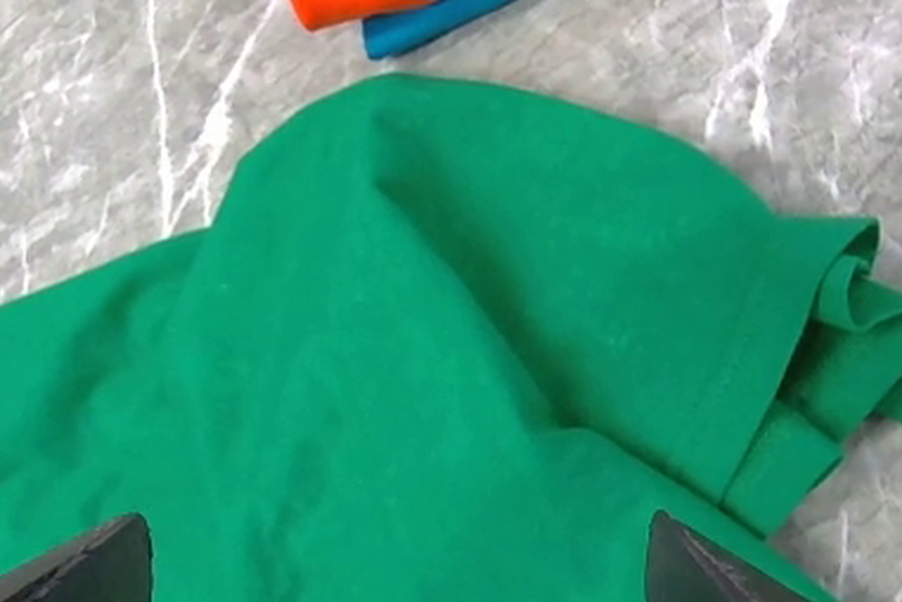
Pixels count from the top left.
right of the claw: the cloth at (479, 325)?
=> Yep.
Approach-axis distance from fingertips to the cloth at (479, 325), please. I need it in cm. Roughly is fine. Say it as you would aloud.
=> Twelve centimetres.
